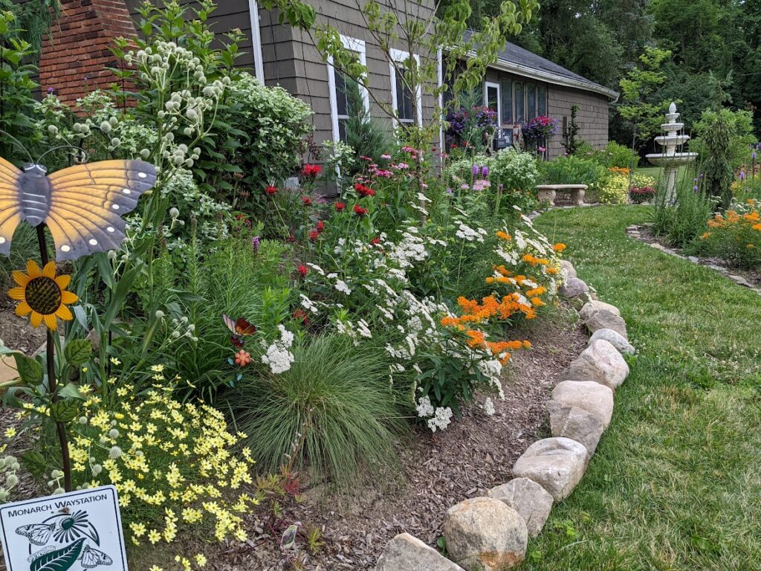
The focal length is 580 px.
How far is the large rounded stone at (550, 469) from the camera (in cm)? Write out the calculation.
Edge pixels: (527, 448), (581, 478)
True size ≈ 27.7 cm
Size in pixels = √((581 − 527)² + (478 − 448)²) = 62 px
Depth = focal length × true size ÷ size in pixels = 580 × 27.7 ÷ 62 = 259.1 cm
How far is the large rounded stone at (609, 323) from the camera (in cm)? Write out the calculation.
Edge pixels: (585, 321), (626, 327)
True size ≈ 31.0 cm
Size in pixels = √((626 − 585)² + (327 − 321)²) = 41 px
Depth = focal length × true size ÷ size in pixels = 580 × 31.0 ÷ 41 = 438.5 cm
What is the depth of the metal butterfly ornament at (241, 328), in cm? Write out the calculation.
Edge pixels: (223, 314), (248, 336)
True size ≈ 13.6 cm
Size in pixels = √((248 − 223)² + (336 − 314)²) = 33 px
Depth = focal length × true size ÷ size in pixels = 580 × 13.6 ÷ 33 = 239.0 cm
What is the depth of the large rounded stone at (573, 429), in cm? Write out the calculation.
Edge pixels: (548, 407), (601, 437)
True size ≈ 30.5 cm
Size in pixels = √((601 − 548)² + (437 − 407)²) = 61 px
Depth = focal length × true size ÷ size in pixels = 580 × 30.5 ÷ 61 = 290.0 cm
